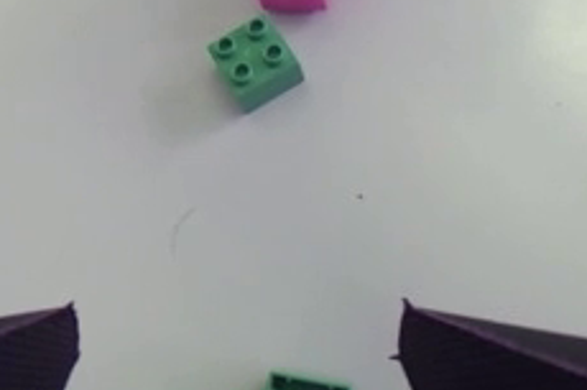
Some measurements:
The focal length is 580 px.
Seen from the camera, the green brick at pixel column 256, row 62 lies at a depth of 10 inches.
